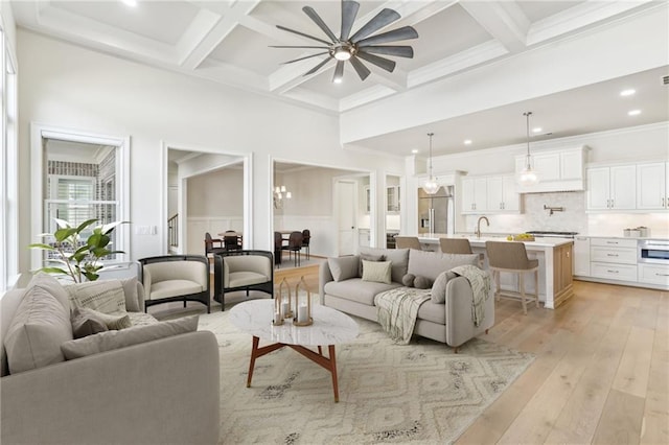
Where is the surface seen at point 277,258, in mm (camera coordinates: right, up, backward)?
(-1485, -940, -8609)

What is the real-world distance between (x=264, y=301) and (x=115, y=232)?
2.53 metres

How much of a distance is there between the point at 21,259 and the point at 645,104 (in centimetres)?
795

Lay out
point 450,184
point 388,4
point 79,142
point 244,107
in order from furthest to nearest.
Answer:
1. point 450,184
2. point 244,107
3. point 79,142
4. point 388,4

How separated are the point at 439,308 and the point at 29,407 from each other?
2775 mm

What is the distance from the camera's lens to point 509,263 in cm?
436

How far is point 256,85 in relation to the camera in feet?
17.1

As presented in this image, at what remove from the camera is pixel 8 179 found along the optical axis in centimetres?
320

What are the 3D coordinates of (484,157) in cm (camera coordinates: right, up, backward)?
(348, 152, -767)

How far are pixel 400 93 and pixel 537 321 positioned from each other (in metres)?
3.88

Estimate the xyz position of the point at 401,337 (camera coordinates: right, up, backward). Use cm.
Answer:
(66, -113, -323)

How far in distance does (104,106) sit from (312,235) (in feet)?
22.8

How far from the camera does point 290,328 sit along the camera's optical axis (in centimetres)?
241

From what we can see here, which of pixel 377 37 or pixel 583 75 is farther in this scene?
pixel 583 75

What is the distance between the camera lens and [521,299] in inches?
180

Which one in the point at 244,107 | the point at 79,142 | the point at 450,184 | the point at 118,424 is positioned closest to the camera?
the point at 118,424

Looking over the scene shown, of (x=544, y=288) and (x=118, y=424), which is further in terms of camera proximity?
(x=544, y=288)

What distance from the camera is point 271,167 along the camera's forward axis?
566 cm

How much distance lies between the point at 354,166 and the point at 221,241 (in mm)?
3783

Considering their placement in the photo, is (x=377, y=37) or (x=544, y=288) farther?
(x=544, y=288)

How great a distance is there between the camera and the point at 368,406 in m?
2.19

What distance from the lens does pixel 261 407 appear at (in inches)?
85.9

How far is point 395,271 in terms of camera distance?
160 inches
